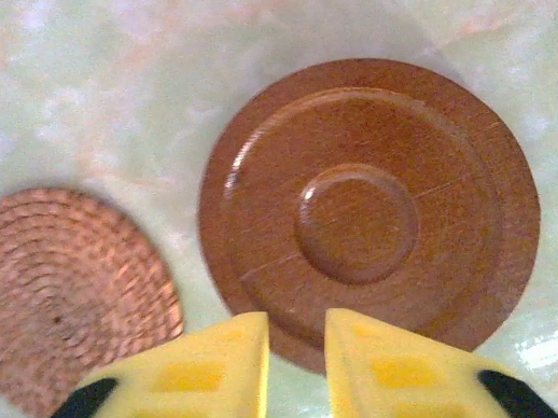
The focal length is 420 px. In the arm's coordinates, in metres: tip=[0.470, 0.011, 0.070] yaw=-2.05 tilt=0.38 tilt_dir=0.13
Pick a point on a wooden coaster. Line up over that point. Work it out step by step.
Wooden coaster: pixel (361, 219)
Spot straight below the gripper: (329, 254)
Error right in the image ~ 0.011 m
Error up in the image ~ 0.012 m
Image right, in the arm's axes = (cos(yaw), sin(yaw)) = (cos(-2.05), sin(-2.05)) = (-0.461, -0.887)
Image up, in the arm's axes = (-sin(yaw), cos(yaw)) = (0.887, -0.461)
Move = error right * image right + error up * image up = 0.011 * (-0.461, -0.887) + 0.012 * (0.887, -0.461) = (0.006, -0.015) m
Target = tip + move = (0.470, 0.011) + (0.006, -0.015) = (0.476, -0.004) m
Length of the move = sqrt(0.006**2 + (-0.015)**2) = 0.016 m
Lined up before the move (within 0.02 m)? 0.016 < 0.02, so yes
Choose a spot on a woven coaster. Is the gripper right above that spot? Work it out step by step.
Woven coaster: pixel (55, 294)
Spot straight below the gripper: (329, 254)
Error right in the image ~ -0.115 m
Error up in the image ~ -0.024 m
Image right, in the arm's axes = (cos(yaw), sin(yaw)) = (cos(-2.05), sin(-2.05)) = (-0.461, -0.887)
Image up, in the arm's axes = (-sin(yaw), cos(yaw)) = (0.887, -0.461)
Move = error right * image right + error up * image up = -0.115 * (-0.461, -0.887) + (-0.024) * (0.887, -0.461) = (0.032, 0.113) m
Target = tip + move = (0.470, 0.011) + (0.032, 0.113) = (0.502, 0.124) m
Length of the move = sqrt(0.032**2 + 0.113**2) = 0.117 m
Lined up (within 0.02 m)? 0.117 >= 0.02, so no
